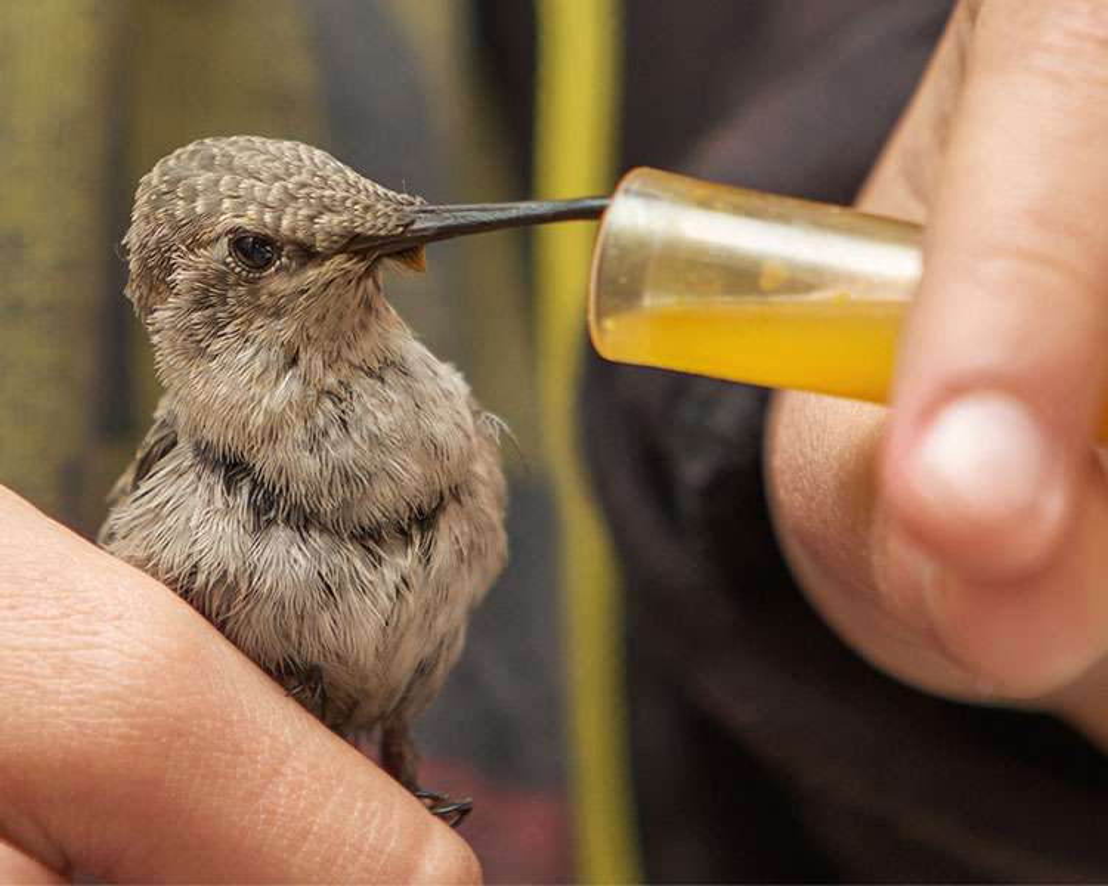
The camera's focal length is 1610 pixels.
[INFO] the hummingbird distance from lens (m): 0.11
